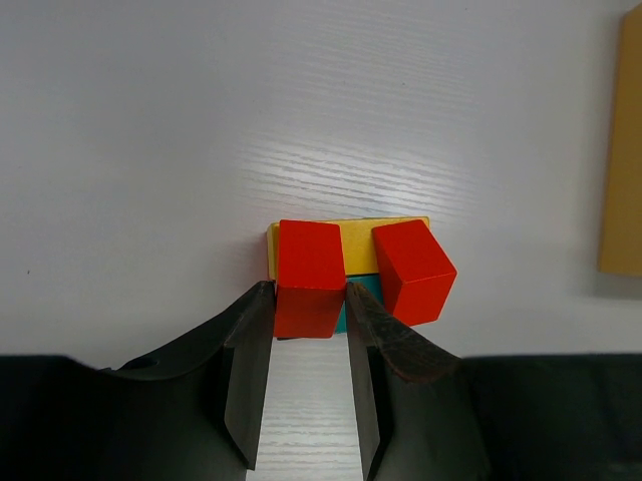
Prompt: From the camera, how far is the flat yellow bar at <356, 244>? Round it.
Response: 7 in.

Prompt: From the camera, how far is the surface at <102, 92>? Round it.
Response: 8 in.

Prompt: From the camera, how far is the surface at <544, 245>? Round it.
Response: 10 in.

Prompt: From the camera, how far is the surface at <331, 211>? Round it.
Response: 9 in.

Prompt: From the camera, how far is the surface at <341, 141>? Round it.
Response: 9 in.

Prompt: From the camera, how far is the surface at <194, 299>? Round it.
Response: 8 in.

